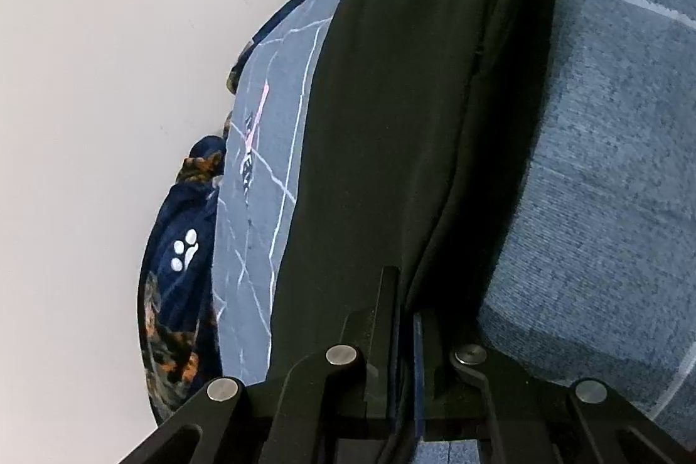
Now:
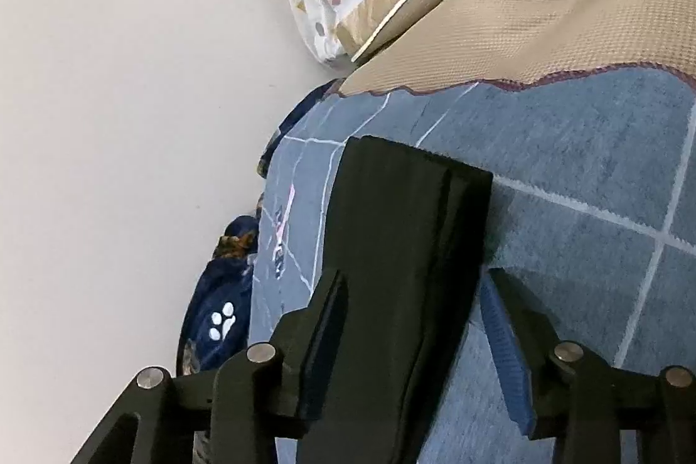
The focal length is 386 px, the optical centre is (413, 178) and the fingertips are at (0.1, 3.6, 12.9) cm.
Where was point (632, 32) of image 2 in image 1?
out of view
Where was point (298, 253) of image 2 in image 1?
[270, 155]
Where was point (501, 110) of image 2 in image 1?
out of view
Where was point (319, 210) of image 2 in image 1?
[299, 95]
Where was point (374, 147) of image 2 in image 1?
out of view
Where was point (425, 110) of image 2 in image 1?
out of view
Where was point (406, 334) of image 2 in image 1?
[432, 176]
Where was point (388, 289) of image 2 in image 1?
[401, 136]
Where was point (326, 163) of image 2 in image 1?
[308, 46]
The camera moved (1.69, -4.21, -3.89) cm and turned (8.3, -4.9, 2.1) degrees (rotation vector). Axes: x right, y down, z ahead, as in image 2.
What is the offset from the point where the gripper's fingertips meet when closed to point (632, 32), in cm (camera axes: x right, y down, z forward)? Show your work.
In image 1: out of view, so can't triangulate
Depth by eye ≈ 14.6 cm
Right of the camera ≈ 10.0 cm
Down from the camera ≈ -6.6 cm
Offset = (right, down, depth) - fingertips = (10.0, -6.6, 14.6) - (0.1, 3.6, 12.9) = (9.9, -10.2, 1.7) cm
If I closed now, would that point be between the fingertips? no
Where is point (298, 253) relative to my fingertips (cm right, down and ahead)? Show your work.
In image 1: (270, 155)
Lens distortion: too large to triangulate
Depth by eye ≈ 35.0 cm
Right of the camera ≈ -10.9 cm
Down from the camera ≈ 7.2 cm
Offset = (right, down, depth) - fingertips = (-10.9, 7.2, 35.0) - (0.1, 3.6, 12.9) = (-11.0, 3.6, 22.1) cm
If I closed now, would that point be between the fingertips? no
